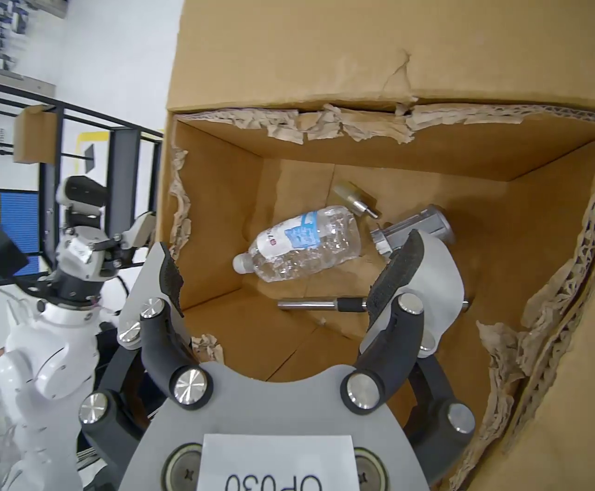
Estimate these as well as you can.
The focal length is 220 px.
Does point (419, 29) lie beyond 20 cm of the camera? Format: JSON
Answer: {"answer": false}
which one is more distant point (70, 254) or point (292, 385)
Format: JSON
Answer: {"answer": "point (70, 254)"}
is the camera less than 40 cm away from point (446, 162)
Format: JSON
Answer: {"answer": true}
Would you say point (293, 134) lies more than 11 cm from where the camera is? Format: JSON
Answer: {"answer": true}
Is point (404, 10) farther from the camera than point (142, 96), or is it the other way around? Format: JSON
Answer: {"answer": "point (142, 96)"}
